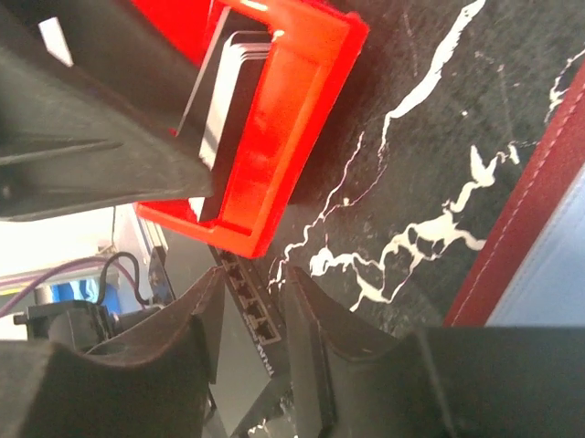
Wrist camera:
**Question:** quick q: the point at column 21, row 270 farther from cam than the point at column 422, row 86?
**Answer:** Yes

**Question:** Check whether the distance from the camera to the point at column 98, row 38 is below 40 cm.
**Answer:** Yes

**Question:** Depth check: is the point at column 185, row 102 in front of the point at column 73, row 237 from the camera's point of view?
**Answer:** Yes

